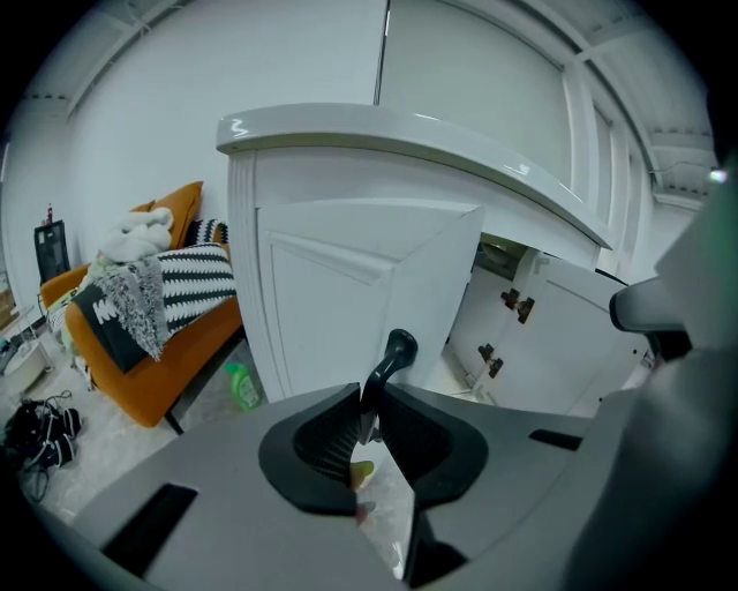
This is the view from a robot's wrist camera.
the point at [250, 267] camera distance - 25.9 cm
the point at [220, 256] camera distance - 54.7 cm
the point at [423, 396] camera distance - 8.3 cm
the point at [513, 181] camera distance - 20.5 cm
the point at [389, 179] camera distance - 22.6 cm
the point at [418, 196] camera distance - 23.8 cm
